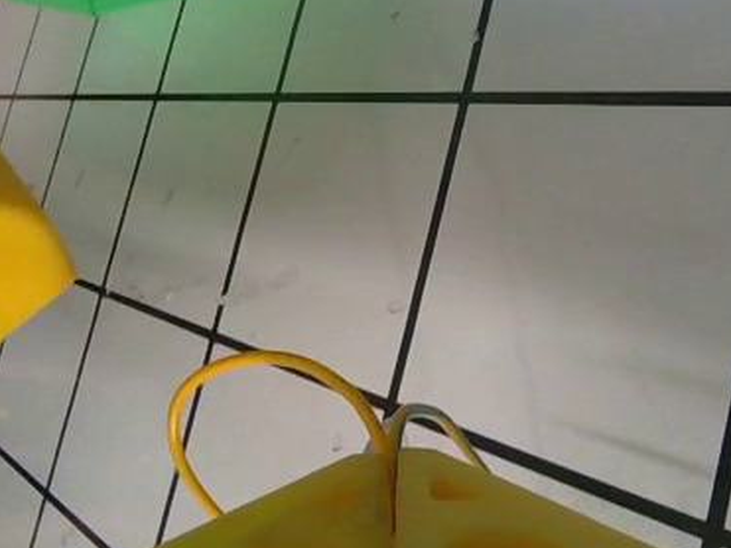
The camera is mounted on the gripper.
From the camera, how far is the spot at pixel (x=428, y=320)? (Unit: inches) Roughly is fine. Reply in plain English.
From where the picture was taken, the spot at pixel (x=428, y=320) is about 9 inches away.

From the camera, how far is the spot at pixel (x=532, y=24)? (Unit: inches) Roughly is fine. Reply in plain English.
From where the picture was taken, the spot at pixel (x=532, y=24) is about 9 inches away.

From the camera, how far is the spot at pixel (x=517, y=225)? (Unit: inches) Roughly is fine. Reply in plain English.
From where the picture was taken, the spot at pixel (x=517, y=225) is about 9 inches away.

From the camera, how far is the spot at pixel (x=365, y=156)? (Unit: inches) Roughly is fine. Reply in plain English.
From where the picture was taken, the spot at pixel (x=365, y=156) is about 11 inches away.

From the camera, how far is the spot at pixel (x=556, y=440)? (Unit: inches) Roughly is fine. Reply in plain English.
From where the picture was taken, the spot at pixel (x=556, y=440) is about 8 inches away.

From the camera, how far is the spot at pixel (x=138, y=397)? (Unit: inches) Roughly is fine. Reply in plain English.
From where the picture was taken, the spot at pixel (x=138, y=397) is about 14 inches away.

